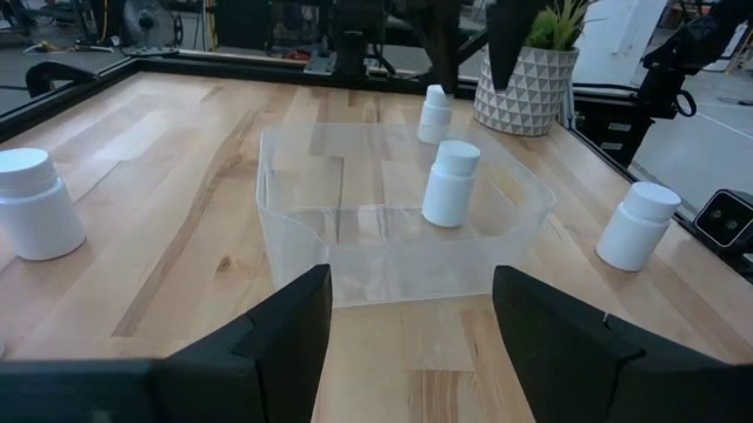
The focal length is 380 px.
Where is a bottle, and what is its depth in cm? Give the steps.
Location: (40, 222)
Edge pixels: (9, 150), (55, 256)
Size in the image = √((55 - 9)² + (256 - 150)²) = 116 px
True size ≈ 7.7 cm
Depth = focal length × true size / size in the image = 380 × 7.7 / 116 = 25.2 cm
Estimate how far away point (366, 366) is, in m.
0.225
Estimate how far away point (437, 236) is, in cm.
35.3
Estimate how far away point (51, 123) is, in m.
0.448
